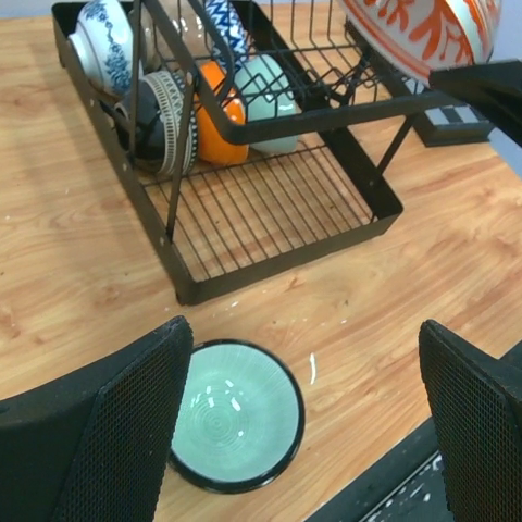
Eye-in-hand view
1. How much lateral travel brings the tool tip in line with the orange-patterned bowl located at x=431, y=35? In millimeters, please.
Right by 66 mm
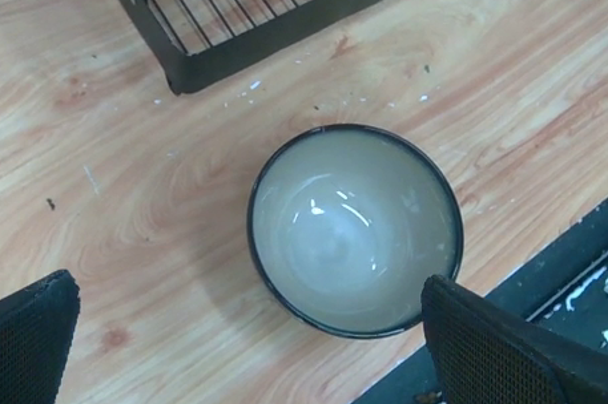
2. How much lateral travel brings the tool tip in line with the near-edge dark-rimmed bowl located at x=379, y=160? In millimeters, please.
Right by 75 mm
